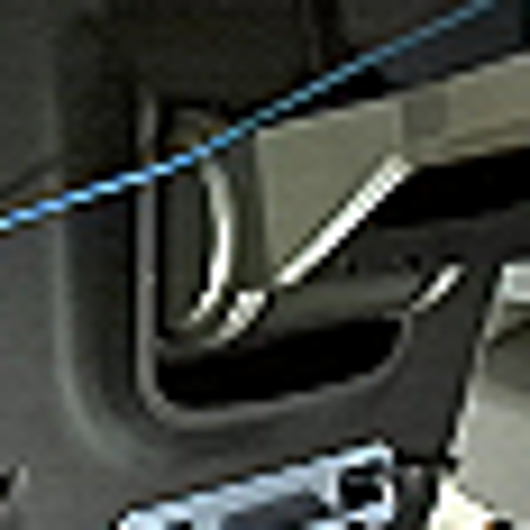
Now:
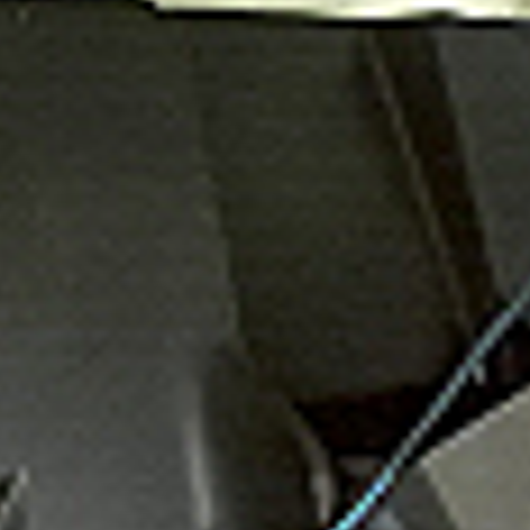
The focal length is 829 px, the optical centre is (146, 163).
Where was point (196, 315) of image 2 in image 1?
out of view
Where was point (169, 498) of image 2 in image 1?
[21, 110]
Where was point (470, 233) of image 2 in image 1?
out of view
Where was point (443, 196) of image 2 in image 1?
out of view
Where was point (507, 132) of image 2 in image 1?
out of view
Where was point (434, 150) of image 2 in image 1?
out of view
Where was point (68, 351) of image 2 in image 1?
out of view
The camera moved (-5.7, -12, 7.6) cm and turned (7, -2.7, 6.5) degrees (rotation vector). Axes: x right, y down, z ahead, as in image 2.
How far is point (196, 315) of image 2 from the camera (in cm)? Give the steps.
Match in image 1: out of view, so can't triangulate
Depth by eye: about 40.5 cm
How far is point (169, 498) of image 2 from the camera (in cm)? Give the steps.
Match in image 1: (21, 110)
Lens distortion: small
With the camera's turn undone = (21, 110) rotated by (-7, 2.7, -6.5) degrees = (61, 223)
Parallax in y = 223 - 498 = -275 px
Pixels from centre = 223 - 163 = 60 px
Depth = (focal length * move down - pixels from centre * move ahead) / parallax = (829 * (-12) - 60 * 7.6) / (-275) = (-9948 - 456) / (-275) = -10404 / (-275) = 37.8 cm
